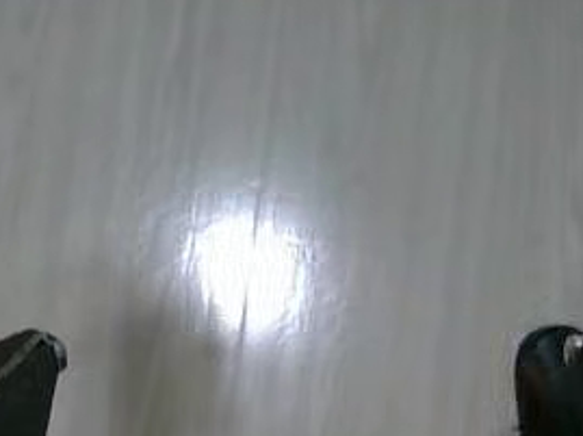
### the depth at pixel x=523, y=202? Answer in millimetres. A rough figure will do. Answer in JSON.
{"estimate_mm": 662}

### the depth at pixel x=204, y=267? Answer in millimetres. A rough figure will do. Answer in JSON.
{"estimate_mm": 633}

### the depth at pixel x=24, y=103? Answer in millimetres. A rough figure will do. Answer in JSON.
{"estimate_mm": 630}

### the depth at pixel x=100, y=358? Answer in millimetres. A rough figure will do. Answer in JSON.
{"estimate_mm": 617}

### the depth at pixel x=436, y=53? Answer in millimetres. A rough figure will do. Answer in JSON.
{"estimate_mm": 668}

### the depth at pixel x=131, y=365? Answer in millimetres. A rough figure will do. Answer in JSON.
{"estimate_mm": 620}

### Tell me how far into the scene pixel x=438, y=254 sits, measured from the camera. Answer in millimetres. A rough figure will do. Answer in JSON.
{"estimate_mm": 652}

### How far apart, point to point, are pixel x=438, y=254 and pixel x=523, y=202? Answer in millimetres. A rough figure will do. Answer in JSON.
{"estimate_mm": 75}

